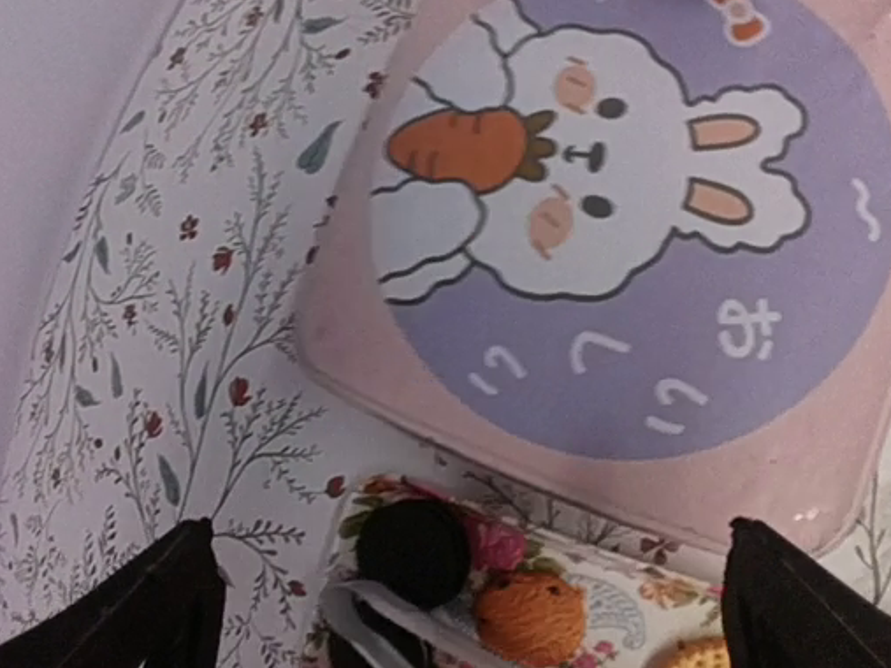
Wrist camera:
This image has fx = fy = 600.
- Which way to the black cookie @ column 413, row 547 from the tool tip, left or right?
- Left
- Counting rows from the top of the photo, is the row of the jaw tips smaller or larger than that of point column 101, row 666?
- Smaller
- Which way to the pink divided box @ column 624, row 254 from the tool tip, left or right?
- Right
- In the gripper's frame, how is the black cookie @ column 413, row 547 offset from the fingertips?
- Left by 0.022 m / down by 0.105 m / forward by 0.082 m
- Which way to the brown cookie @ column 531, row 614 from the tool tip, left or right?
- Right
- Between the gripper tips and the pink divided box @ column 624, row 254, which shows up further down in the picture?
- The gripper tips
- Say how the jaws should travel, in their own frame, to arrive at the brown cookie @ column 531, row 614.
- Right by 0.022 m / down by 0.114 m / forward by 0.057 m
